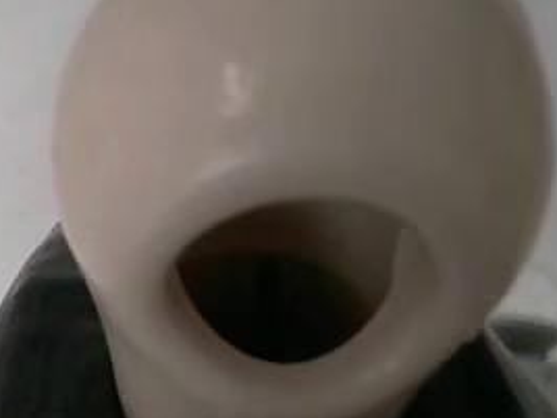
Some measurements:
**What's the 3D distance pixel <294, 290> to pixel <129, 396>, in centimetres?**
1.6 centimetres

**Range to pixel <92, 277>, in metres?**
0.063 metres

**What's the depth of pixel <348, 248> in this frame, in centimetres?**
6.7 centimetres

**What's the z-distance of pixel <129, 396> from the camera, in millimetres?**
60 millimetres

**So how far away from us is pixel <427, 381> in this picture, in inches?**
2.6 inches

